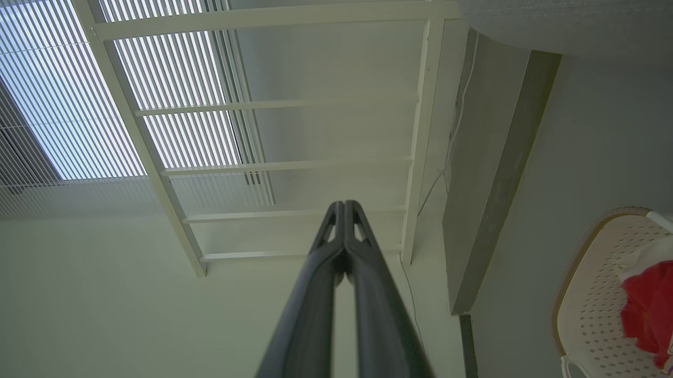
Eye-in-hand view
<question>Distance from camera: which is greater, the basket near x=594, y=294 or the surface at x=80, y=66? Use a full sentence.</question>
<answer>Of the basket near x=594, y=294 and the surface at x=80, y=66, the one with the larger depth is the surface at x=80, y=66.</answer>
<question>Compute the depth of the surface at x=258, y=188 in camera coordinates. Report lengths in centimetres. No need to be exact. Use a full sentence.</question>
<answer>The distance between the lens and the surface at x=258, y=188 is 100 centimetres.</answer>
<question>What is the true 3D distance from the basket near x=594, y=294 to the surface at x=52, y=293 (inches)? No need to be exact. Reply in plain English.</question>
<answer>Straight-line distance, the basket near x=594, y=294 to the surface at x=52, y=293: 71 inches.</answer>
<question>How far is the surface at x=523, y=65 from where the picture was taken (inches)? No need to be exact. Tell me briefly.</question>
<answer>The surface at x=523, y=65 sits 22 inches from the camera.</answer>
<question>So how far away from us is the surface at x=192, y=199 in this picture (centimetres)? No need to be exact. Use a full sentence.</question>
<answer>From the lens, the surface at x=192, y=199 is about 99 centimetres away.</answer>
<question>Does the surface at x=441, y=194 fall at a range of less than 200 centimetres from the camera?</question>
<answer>yes</answer>
